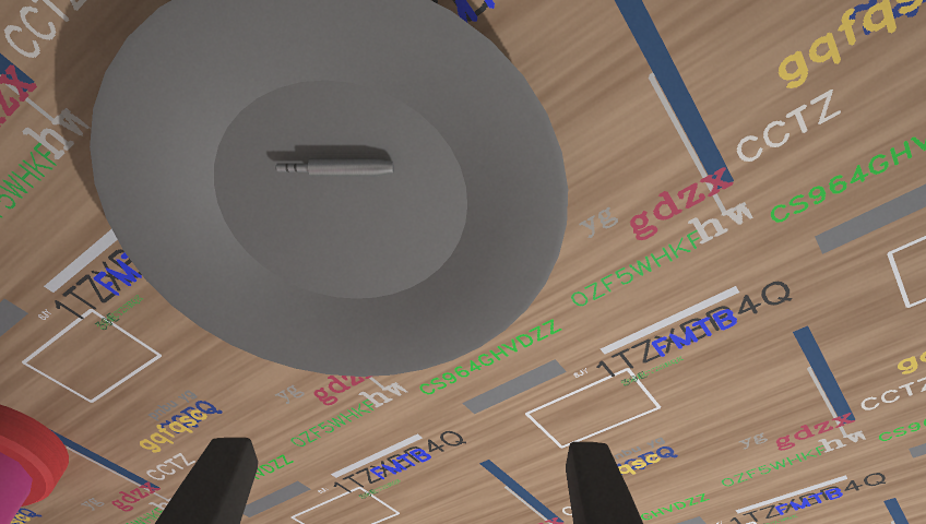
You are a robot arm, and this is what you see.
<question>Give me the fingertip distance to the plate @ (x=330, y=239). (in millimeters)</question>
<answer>Approximately 161 mm.</answer>
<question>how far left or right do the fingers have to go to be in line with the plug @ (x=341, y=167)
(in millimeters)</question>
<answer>Left by 40 mm.</answer>
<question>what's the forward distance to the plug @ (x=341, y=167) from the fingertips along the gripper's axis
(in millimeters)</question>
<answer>Approximately 138 mm.</answer>
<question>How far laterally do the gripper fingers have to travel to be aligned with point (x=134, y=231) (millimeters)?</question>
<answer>Left by 131 mm.</answer>
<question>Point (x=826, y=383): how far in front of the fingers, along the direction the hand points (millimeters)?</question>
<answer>Approximately 153 mm.</answer>
